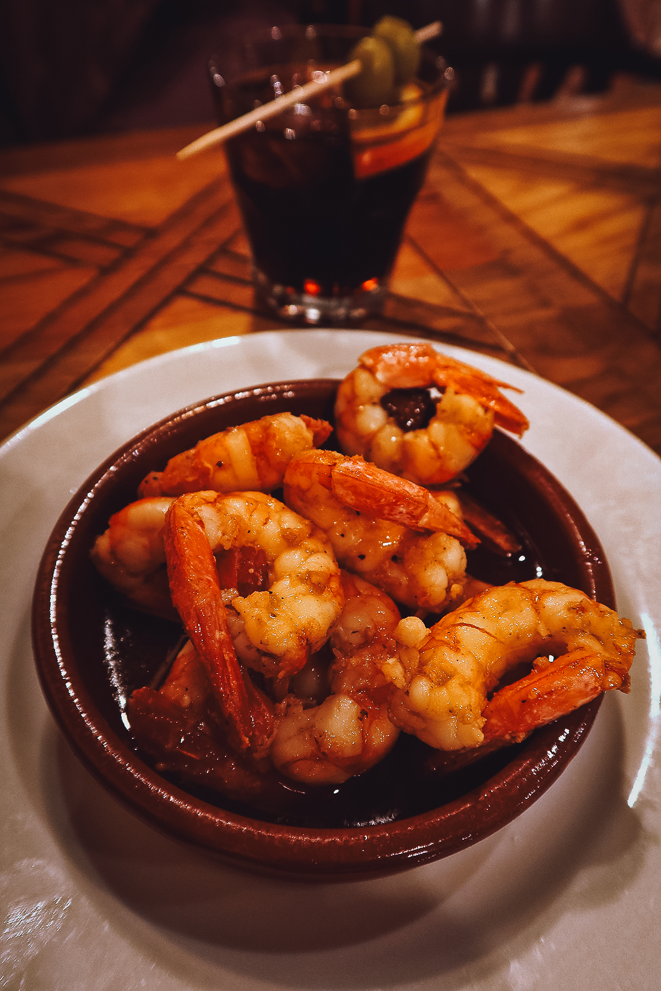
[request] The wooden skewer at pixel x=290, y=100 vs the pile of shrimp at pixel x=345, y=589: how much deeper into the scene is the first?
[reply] 6.0 centimeters
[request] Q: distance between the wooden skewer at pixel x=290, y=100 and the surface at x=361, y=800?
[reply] 20.8 centimeters
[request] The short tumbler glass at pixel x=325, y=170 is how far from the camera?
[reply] 26.2 centimeters
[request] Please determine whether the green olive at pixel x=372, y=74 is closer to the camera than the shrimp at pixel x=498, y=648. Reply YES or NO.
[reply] NO
